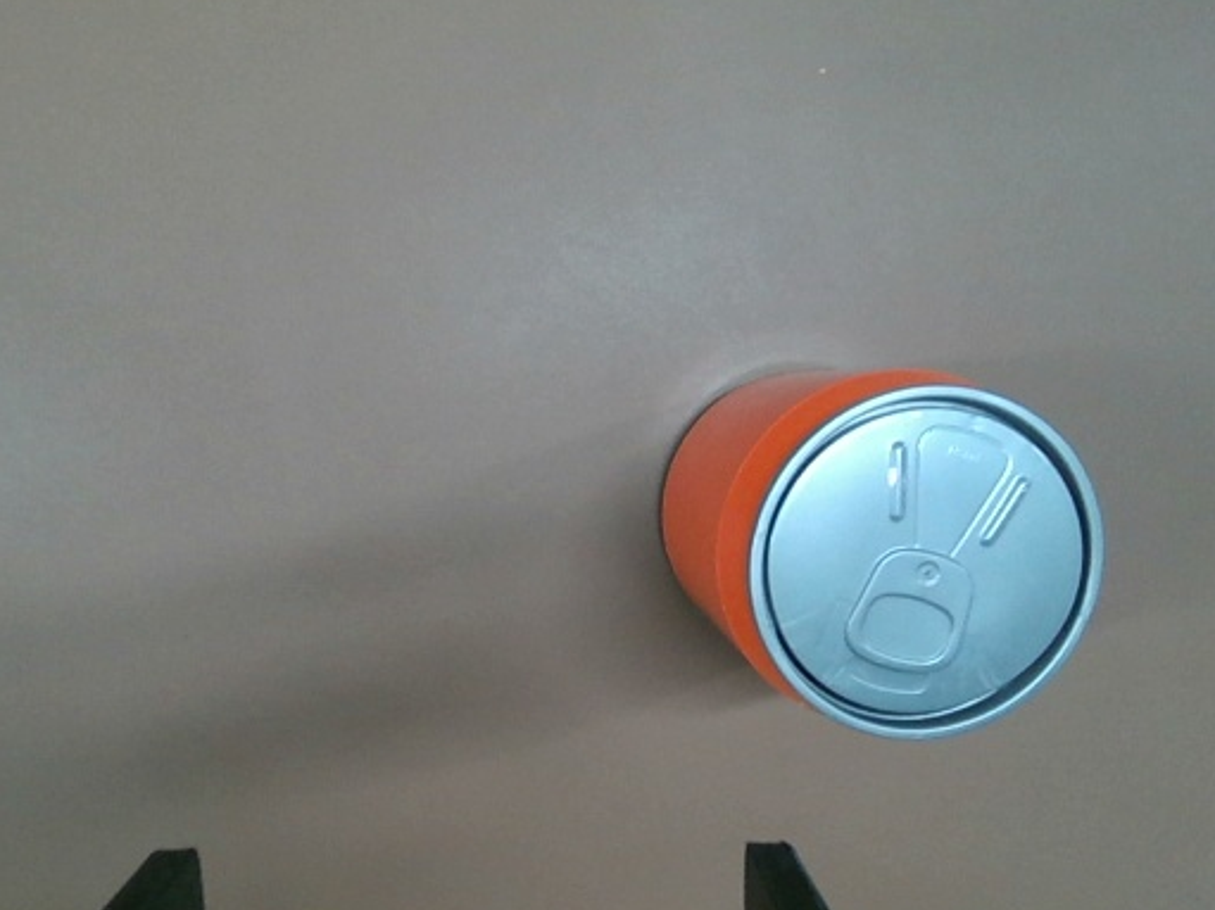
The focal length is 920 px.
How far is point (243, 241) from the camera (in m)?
0.591
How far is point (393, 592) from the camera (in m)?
0.631
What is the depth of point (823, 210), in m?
0.594
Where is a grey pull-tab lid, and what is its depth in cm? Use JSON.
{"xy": [928, 538], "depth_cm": 41.9}
